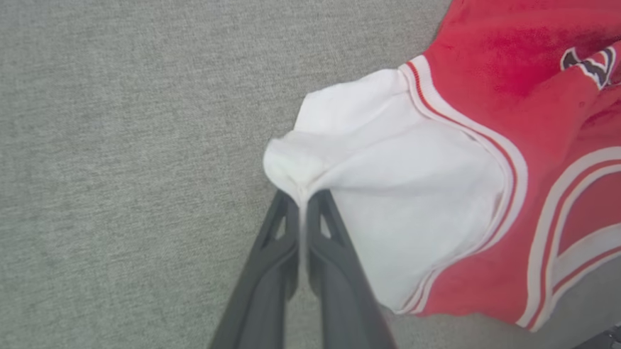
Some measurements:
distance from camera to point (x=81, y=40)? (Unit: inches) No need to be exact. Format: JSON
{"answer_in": 7}
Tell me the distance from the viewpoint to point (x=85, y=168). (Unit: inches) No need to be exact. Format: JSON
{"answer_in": 6}
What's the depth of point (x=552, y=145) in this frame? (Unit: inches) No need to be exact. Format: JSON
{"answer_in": 7}
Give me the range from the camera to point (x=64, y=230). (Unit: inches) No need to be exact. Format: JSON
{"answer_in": 6}
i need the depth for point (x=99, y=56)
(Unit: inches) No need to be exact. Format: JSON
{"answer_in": 7}
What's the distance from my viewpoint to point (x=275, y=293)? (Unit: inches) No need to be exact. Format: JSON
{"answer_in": 3}
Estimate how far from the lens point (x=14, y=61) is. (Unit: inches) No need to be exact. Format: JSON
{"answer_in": 6}
